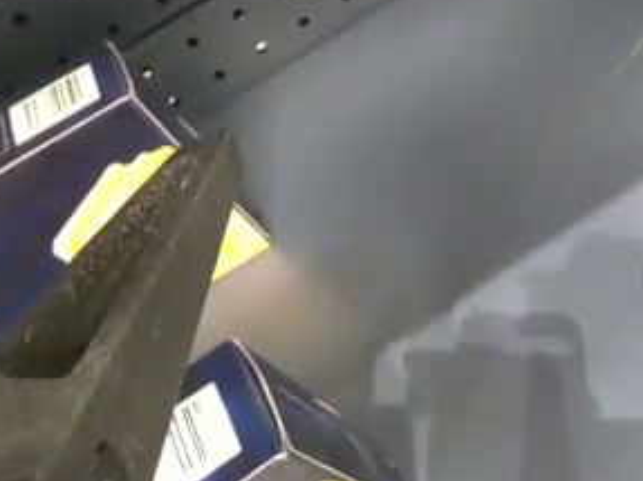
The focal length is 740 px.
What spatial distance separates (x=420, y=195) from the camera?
0.309 metres

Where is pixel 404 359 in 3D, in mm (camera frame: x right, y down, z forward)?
(31, 44, 276)

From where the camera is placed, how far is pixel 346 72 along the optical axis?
0.359 meters

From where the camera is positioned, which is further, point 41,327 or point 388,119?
point 388,119

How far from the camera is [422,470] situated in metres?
0.254

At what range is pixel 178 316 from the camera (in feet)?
0.353

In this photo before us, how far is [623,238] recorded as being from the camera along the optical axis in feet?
0.869

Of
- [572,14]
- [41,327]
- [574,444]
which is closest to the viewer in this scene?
[41,327]

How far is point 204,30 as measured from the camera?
34.6 centimetres

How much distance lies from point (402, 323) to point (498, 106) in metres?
0.108

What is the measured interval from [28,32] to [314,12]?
4.83 inches

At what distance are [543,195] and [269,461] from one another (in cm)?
16.7

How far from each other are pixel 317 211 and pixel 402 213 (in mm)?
39

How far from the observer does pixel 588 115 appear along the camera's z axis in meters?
0.297

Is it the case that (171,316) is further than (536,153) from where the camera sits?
No

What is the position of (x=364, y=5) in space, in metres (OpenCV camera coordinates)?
(0.021, -0.117, 0.363)

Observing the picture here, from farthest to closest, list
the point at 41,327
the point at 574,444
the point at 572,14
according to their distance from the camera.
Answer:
the point at 572,14
the point at 574,444
the point at 41,327

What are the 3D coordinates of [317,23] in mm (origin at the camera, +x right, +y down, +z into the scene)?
(-2, -107, 362)

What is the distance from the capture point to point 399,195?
0.313m

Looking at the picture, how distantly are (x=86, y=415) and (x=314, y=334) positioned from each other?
216 mm

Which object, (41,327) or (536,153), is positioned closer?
(41,327)

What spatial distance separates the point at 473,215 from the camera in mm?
294

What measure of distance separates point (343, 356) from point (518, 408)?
0.231ft
